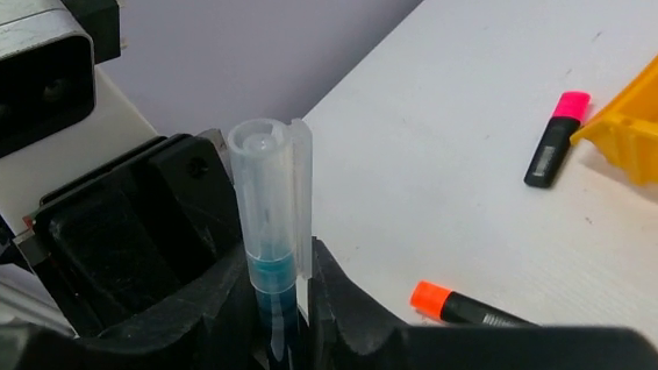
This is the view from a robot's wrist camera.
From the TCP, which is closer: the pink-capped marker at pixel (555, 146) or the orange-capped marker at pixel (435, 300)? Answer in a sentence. Between the pink-capped marker at pixel (555, 146) and the orange-capped marker at pixel (435, 300), the closer to the fingers is the orange-capped marker.
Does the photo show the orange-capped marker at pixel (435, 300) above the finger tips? No.
